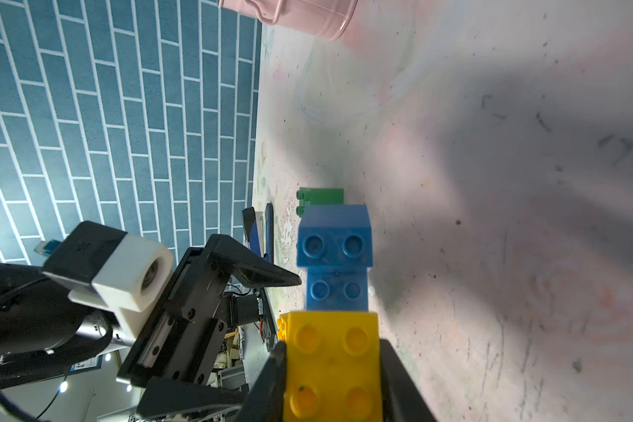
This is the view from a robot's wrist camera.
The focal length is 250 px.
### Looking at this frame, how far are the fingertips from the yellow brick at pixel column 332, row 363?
It measures 1.7 centimetres.

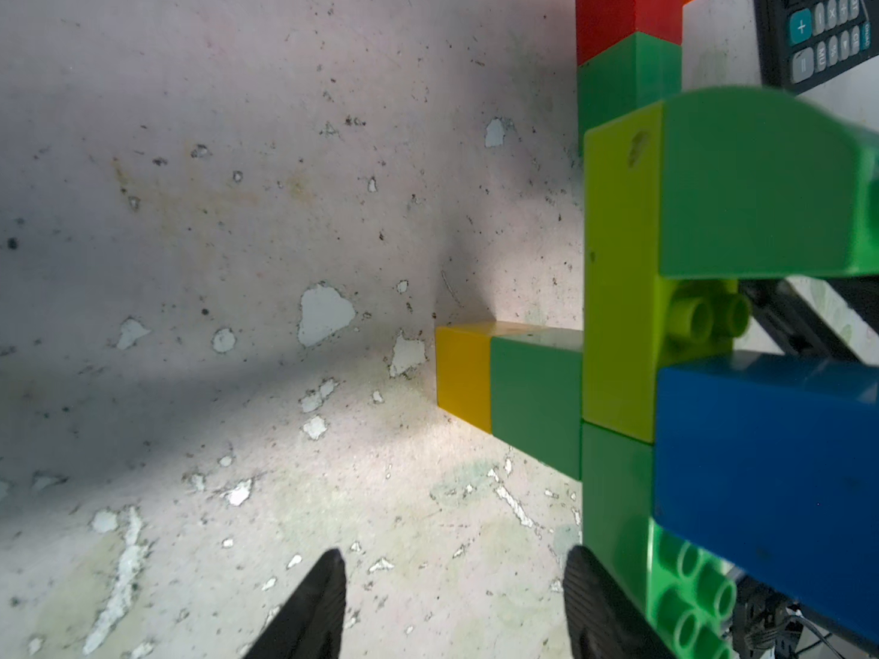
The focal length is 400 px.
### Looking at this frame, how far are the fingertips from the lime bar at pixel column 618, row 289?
It measures 6.9 centimetres.

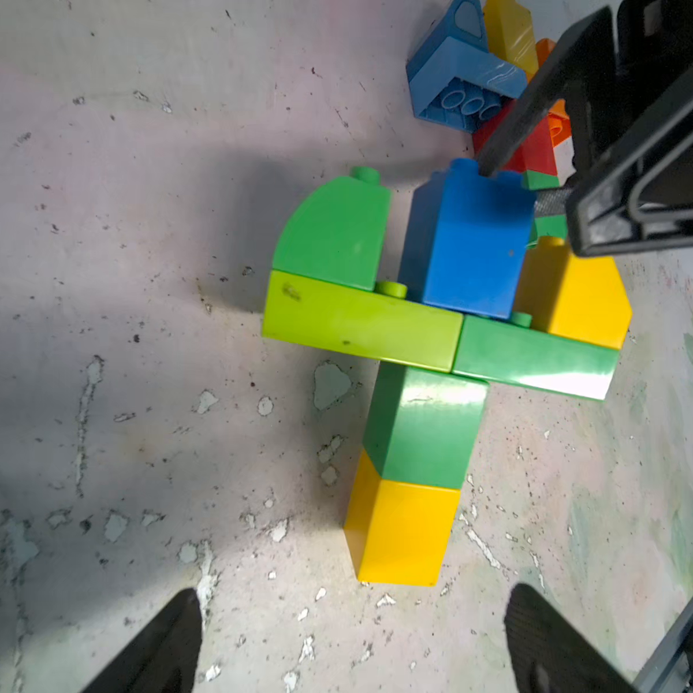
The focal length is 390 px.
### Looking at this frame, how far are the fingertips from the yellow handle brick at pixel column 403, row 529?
It measures 4.7 centimetres.

